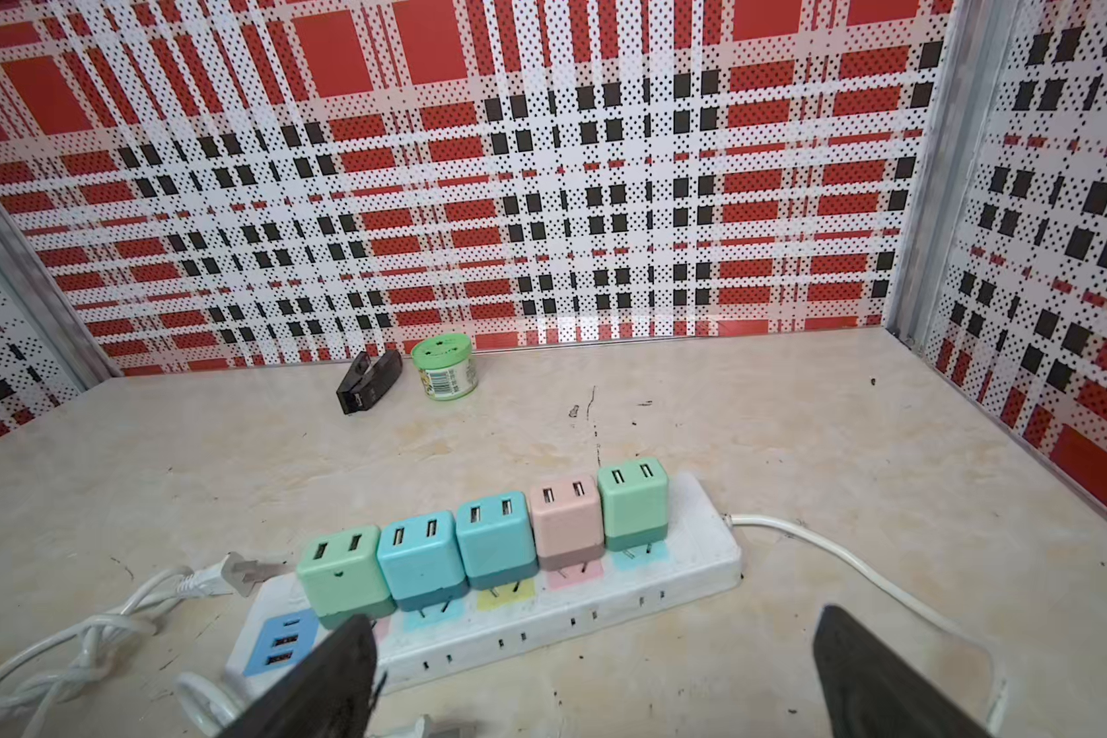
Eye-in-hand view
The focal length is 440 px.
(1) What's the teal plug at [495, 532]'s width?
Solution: about 4 centimetres
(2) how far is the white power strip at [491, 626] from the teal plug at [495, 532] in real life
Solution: about 5 centimetres
